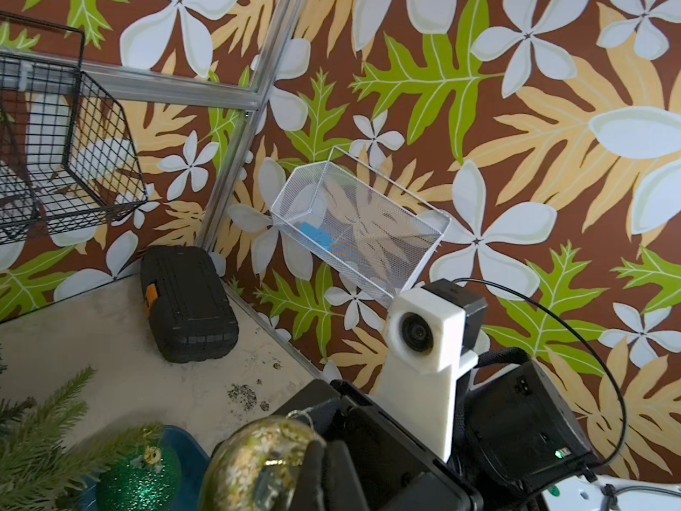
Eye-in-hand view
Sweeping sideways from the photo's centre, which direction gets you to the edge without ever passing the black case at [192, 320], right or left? right
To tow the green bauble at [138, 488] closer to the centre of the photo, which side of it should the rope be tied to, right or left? right
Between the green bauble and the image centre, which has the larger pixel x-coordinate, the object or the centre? the centre
